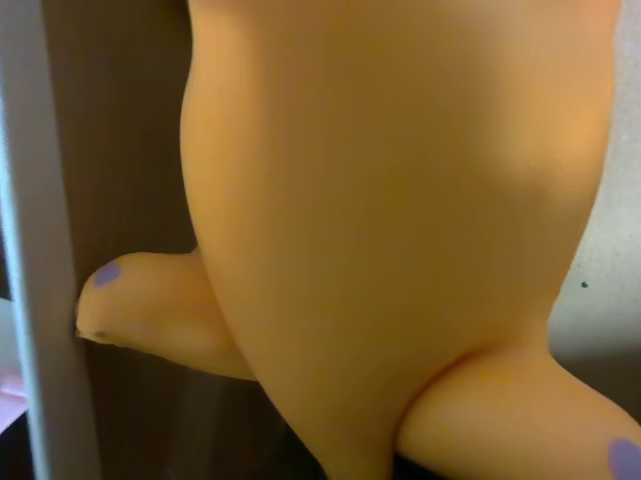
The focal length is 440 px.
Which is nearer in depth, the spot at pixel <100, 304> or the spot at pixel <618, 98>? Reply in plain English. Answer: The spot at pixel <100, 304> and the spot at pixel <618, 98> differ in depth, and the closer of them is the spot at pixel <100, 304>.
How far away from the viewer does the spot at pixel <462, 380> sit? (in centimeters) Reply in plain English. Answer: Measured from the camera, the spot at pixel <462, 380> is 6.1 cm away.
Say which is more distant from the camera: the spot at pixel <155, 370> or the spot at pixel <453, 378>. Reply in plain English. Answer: Of the pair the spot at pixel <155, 370> and the spot at pixel <453, 378>, the one farther out is the spot at pixel <155, 370>.
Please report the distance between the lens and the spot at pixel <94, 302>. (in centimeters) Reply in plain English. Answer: The estimated depth of the spot at pixel <94, 302> from the camera is 7.9 cm.
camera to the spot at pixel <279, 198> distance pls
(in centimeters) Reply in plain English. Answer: Looking through the camera, the spot at pixel <279, 198> is about 6.2 cm away.
